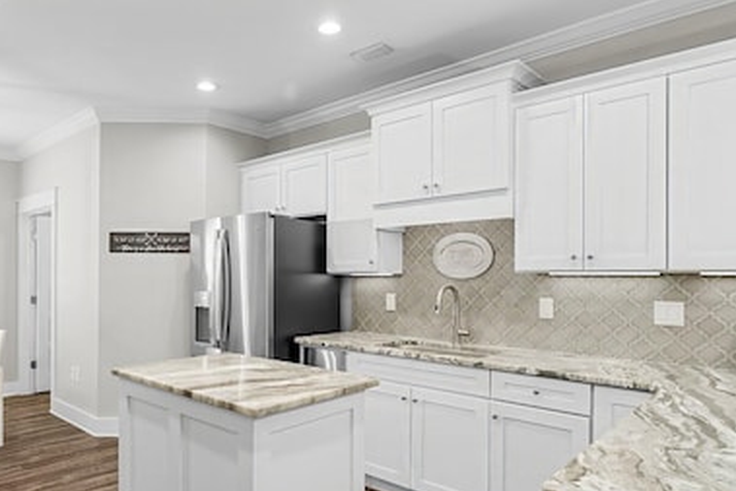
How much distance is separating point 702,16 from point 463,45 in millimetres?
1136

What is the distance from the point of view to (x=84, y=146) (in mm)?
4416

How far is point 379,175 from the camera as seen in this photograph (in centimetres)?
351

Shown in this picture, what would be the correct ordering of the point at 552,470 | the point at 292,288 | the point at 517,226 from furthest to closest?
1. the point at 292,288
2. the point at 517,226
3. the point at 552,470

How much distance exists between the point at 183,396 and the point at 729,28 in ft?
9.83

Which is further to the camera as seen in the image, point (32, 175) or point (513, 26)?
point (32, 175)

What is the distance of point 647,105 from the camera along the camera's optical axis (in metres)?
2.74

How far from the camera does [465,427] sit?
2.81 m

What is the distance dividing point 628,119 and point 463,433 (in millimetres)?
1723

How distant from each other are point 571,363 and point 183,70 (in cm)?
296

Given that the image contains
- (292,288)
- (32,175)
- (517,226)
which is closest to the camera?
(517,226)

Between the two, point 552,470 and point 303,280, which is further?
point 303,280

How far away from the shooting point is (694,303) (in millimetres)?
2819

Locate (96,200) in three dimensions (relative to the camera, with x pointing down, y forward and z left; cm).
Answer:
(-38, 421, 229)

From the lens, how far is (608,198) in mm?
2802

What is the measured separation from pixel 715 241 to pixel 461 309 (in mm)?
1401

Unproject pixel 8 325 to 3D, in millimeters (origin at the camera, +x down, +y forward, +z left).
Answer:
(859, 5231, 3897)

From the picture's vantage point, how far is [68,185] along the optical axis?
4569 mm

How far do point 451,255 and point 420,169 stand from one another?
0.63 m

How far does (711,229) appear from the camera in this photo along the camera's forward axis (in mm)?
2571

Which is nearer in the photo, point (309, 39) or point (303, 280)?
point (309, 39)

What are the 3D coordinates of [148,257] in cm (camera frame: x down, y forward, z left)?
(10, 428, 186)

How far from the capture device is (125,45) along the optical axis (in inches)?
123
